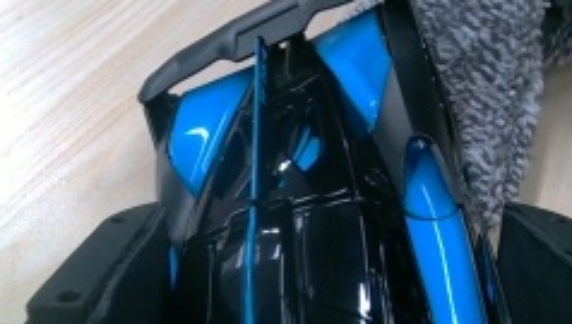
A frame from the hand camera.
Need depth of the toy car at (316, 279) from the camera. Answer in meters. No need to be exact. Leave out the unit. 0.08
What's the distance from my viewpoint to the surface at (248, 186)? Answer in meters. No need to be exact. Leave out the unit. 0.09
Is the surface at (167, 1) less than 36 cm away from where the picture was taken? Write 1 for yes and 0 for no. 1
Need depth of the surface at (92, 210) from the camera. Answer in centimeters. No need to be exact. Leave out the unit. 15
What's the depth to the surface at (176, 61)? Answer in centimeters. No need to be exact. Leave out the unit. 12
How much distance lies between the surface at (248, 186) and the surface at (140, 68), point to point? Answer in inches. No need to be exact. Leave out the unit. 5
